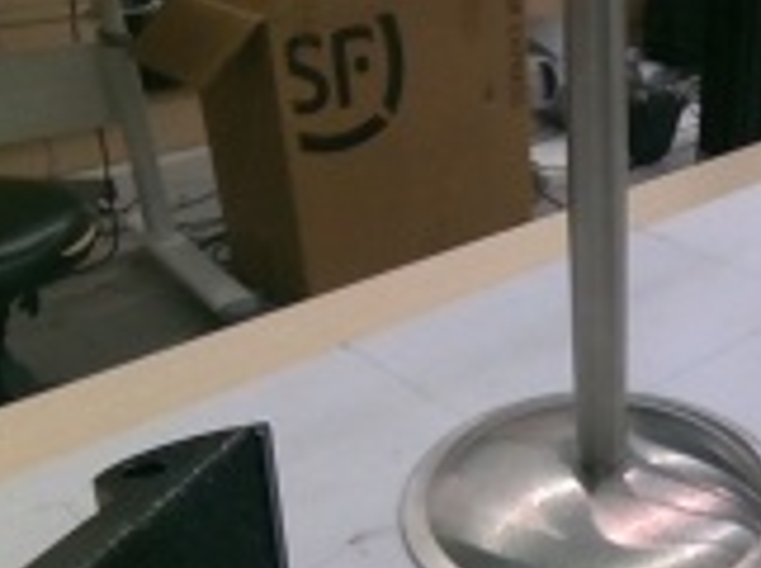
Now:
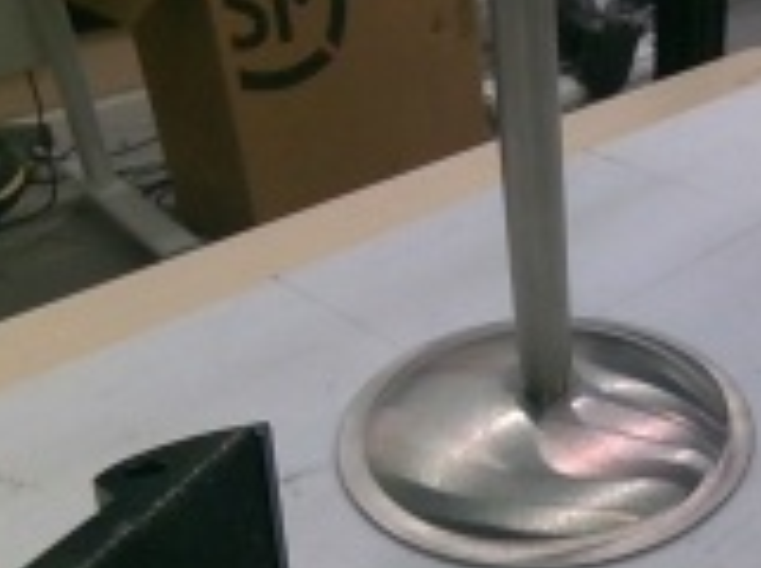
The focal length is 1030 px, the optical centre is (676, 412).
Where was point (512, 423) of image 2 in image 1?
[568, 493]
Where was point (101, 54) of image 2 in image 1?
[168, 112]
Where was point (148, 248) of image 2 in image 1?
[204, 300]
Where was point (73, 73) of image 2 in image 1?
[141, 132]
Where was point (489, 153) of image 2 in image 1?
[546, 228]
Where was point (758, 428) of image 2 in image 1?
out of view
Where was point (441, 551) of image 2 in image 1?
out of view
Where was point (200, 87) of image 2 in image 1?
[261, 148]
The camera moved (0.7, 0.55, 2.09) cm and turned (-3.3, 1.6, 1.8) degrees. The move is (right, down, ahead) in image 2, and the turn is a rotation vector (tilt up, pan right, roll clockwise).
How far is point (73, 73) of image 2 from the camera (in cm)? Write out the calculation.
In image 1: (141, 132)
Lens distortion: small
Corrected for the turn = (141, 132) rotated by (3.3, -1.6, -1.8) degrees = (84, 80)
Disparity in x = 84 − 73 = 11 px
Pixels from centre = 84 − 676 = -592 px
Depth = (focal length × move right − pixels from centre × move ahead) / disparity = (1030 × 0.7 − (-592) × 2.09) / 11 = (721 − (-1237.28)) / 11 = 1958.28 / 11 = 178.0 cm
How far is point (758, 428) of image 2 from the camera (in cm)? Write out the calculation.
In image 1: out of view, so can't triangulate
Depth by eye ≈ 38.7 cm
